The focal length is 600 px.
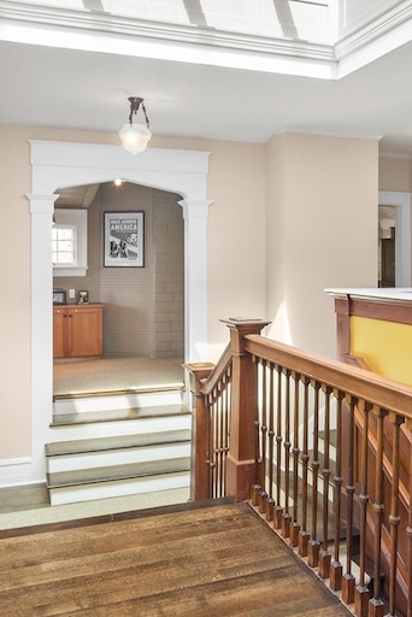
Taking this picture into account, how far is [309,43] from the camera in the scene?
12.9ft

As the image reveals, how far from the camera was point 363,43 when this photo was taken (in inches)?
147

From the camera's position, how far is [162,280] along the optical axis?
8.19m

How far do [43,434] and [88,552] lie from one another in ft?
9.27

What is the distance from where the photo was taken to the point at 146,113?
15.5 ft

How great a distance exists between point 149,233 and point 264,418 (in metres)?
5.61

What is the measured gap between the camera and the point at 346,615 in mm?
2016

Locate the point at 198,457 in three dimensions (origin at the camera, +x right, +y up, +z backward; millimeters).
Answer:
(-47, -925, -3701)

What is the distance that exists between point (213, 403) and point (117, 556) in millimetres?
1262

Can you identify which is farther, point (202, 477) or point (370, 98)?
point (370, 98)

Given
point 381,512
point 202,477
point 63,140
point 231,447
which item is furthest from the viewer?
point 63,140

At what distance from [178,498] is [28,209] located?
107 inches

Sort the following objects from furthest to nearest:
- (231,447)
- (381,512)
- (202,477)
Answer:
(202,477), (231,447), (381,512)

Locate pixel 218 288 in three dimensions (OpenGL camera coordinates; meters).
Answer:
(0.12, 0.18, -5.67)

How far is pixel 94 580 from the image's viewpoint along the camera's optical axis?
2.30 meters

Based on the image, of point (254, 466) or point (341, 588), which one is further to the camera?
point (254, 466)

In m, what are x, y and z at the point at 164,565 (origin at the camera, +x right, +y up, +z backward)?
(-0.17, -1.04, -2.40)

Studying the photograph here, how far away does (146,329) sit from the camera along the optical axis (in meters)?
8.32

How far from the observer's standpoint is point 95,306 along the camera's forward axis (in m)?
8.34

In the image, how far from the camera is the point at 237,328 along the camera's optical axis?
301 cm

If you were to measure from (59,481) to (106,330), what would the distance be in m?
3.73

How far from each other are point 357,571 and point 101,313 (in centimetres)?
546

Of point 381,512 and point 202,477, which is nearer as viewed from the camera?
point 381,512
